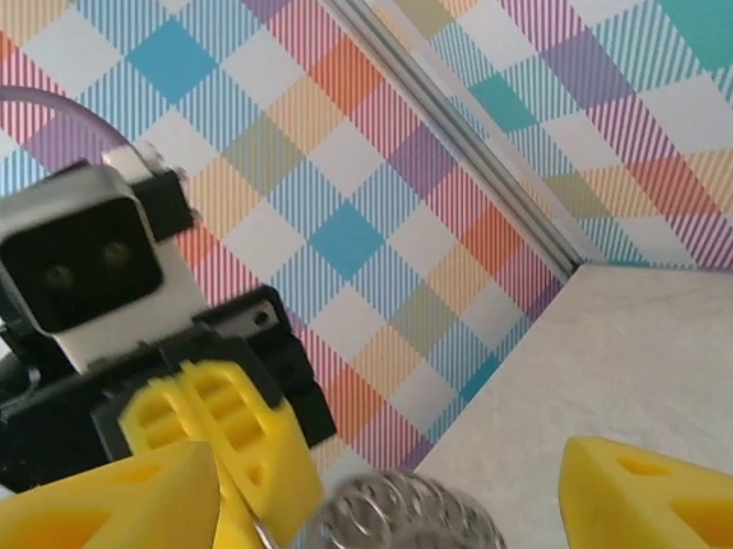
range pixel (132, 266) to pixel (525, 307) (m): 0.878
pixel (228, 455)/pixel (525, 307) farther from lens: pixel (525, 307)
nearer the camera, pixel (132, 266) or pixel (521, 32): pixel (132, 266)
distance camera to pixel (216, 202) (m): 0.831
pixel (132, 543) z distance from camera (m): 0.068
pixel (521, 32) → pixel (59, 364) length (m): 0.592
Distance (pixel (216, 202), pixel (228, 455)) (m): 0.701
